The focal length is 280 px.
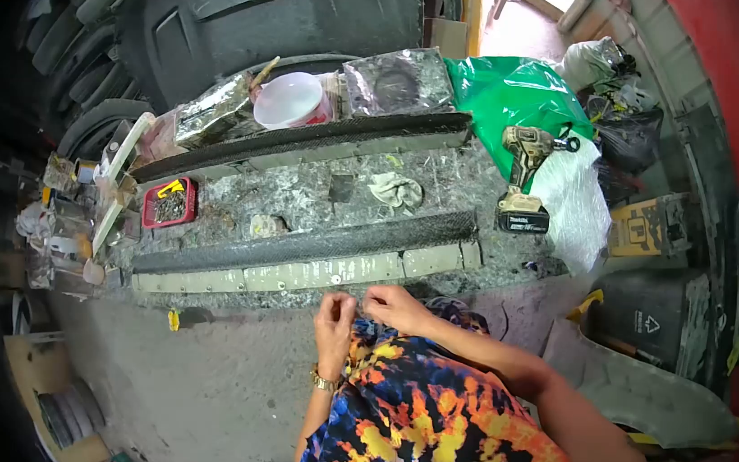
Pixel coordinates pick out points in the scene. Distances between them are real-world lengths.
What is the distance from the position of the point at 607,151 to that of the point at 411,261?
1.389 m

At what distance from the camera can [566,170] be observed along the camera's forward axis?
0.540 meters

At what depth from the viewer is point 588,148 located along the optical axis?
1.756 ft

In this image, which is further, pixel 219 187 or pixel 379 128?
pixel 219 187

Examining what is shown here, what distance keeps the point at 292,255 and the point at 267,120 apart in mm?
319

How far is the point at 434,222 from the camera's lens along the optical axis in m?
0.570

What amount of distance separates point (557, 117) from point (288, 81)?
2.198 feet

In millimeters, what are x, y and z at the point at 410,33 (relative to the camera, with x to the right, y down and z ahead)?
(187, -1007, 1137)

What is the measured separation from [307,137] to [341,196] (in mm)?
162

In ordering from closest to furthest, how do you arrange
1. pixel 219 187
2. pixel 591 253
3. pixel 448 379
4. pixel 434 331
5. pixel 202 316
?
pixel 448 379 → pixel 434 331 → pixel 591 253 → pixel 219 187 → pixel 202 316

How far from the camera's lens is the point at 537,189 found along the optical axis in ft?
1.824

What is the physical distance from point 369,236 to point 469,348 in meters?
0.309

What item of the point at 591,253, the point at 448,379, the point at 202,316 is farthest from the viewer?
the point at 202,316

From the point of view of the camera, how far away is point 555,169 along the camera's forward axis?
1.794 ft

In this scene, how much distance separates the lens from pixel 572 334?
46.84 inches

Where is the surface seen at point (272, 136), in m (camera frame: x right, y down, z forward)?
(-0.229, -0.214, 0.588)

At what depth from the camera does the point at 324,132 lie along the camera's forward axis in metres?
0.585

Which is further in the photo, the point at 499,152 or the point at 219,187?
the point at 219,187

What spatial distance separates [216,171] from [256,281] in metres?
0.333

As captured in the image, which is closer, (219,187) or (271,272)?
(271,272)

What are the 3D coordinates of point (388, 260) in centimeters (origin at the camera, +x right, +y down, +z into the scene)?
(3.9, 6.1, 56.1)

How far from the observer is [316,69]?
1.375 meters

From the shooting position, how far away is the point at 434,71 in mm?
559
